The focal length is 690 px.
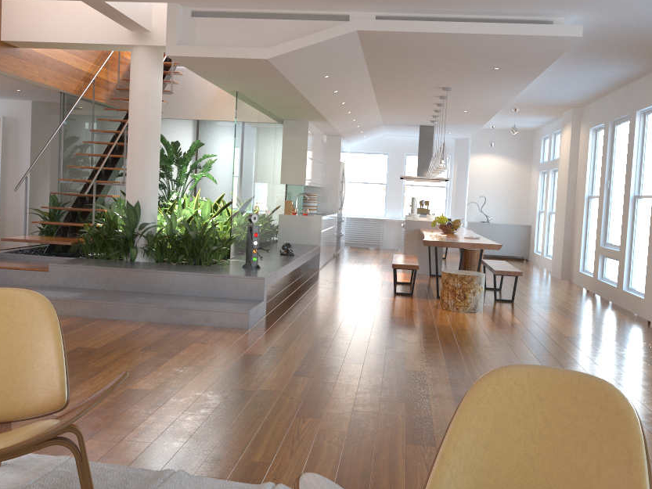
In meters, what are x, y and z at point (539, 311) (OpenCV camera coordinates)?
(2.36, 0.74, 7.67)

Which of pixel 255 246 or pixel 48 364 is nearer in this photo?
pixel 48 364

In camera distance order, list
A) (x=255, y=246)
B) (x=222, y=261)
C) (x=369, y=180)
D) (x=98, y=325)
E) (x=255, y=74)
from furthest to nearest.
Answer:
(x=369, y=180), (x=222, y=261), (x=255, y=246), (x=255, y=74), (x=98, y=325)

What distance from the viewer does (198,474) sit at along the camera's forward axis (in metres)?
2.86

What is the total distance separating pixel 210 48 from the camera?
5.82 m

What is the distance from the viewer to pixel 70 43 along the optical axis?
7135 mm

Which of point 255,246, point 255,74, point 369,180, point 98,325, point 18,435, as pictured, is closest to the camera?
point 18,435

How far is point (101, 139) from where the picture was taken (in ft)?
32.7

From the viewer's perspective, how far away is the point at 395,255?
9.38m

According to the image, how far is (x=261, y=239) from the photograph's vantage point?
9.55 m

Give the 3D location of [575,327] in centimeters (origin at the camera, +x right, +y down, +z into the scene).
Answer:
(243, 81, 674)

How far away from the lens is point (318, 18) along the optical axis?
587 cm

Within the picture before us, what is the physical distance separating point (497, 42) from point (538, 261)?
8.27m

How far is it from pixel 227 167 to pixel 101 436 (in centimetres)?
853

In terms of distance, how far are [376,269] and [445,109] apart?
8.96ft

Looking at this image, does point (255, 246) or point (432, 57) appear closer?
point (432, 57)

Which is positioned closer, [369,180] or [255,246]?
[255,246]

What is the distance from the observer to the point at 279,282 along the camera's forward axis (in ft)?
29.2

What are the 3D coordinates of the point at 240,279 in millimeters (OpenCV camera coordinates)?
(-790, 326, 6444)

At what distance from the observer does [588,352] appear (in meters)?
5.62

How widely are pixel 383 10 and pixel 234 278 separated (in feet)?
8.89

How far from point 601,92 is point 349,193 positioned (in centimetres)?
737

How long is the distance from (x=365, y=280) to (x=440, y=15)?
4.59 meters
